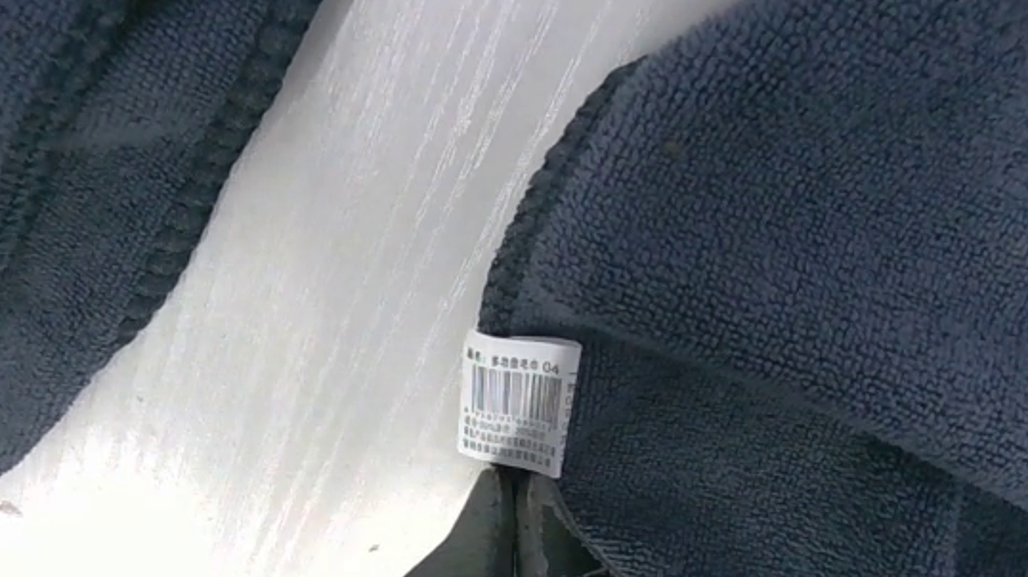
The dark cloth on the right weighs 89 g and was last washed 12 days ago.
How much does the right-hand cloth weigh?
The right-hand cloth weighs 89 g.
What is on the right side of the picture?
A dark blue-grey towel
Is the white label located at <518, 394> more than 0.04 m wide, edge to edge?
no
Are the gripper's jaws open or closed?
Closed
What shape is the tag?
It is roughly rectangular.
